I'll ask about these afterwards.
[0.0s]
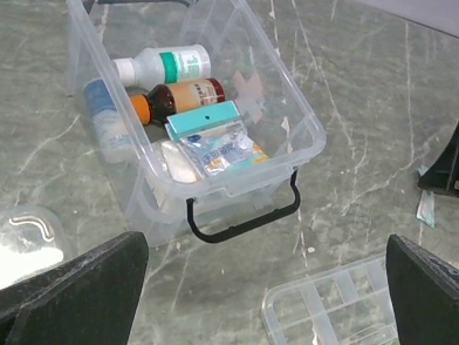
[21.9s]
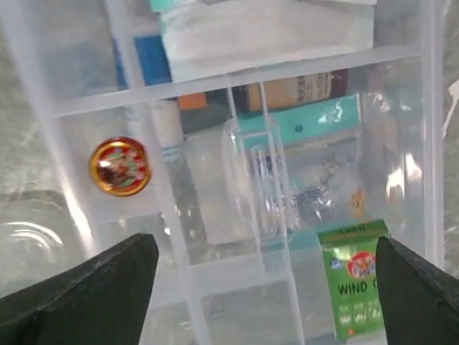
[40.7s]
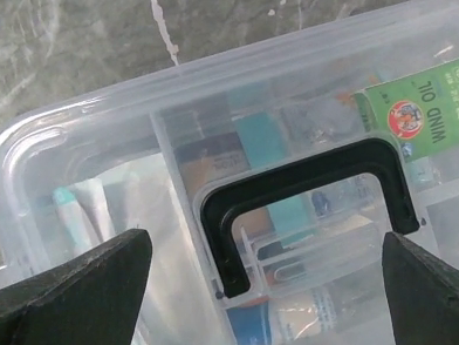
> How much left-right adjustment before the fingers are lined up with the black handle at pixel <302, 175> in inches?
0.2 to the right
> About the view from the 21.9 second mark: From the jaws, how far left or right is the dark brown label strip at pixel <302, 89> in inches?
0.3 to the right
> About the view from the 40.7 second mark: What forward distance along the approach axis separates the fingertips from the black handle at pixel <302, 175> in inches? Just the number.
1.2
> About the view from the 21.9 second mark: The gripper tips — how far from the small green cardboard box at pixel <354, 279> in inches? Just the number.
3.3
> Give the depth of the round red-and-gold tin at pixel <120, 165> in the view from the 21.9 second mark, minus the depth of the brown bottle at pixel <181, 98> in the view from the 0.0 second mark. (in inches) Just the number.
-10.4
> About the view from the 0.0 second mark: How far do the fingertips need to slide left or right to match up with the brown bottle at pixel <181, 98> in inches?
4.2 to the left
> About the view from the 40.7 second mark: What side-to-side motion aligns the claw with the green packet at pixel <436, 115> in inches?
2.3 to the right
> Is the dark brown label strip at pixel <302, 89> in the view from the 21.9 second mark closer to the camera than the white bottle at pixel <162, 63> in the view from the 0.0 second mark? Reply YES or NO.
YES.
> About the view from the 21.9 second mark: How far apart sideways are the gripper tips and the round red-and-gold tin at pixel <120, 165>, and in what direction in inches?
2.8 to the left
